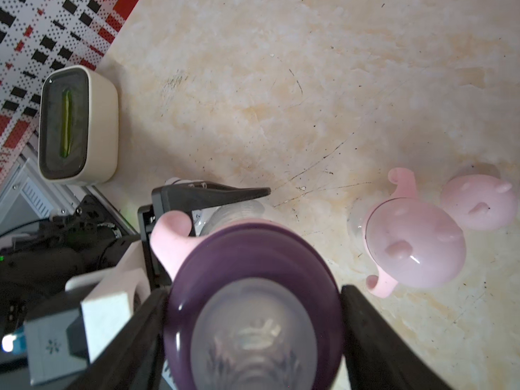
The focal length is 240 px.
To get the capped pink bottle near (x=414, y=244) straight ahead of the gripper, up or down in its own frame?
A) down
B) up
A) down

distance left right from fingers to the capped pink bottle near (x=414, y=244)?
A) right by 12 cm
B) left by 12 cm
A) right by 12 cm

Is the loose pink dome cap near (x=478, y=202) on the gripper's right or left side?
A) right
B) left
A) right

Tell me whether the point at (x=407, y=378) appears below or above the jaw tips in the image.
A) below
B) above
A) below

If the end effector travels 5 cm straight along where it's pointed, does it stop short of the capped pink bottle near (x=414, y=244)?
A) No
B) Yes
B) Yes

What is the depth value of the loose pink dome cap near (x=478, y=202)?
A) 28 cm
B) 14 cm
A) 28 cm

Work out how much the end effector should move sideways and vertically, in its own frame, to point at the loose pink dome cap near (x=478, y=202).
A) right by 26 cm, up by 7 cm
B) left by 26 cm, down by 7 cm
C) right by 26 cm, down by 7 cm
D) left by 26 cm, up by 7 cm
C) right by 26 cm, down by 7 cm

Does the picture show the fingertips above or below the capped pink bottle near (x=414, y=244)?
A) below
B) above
A) below

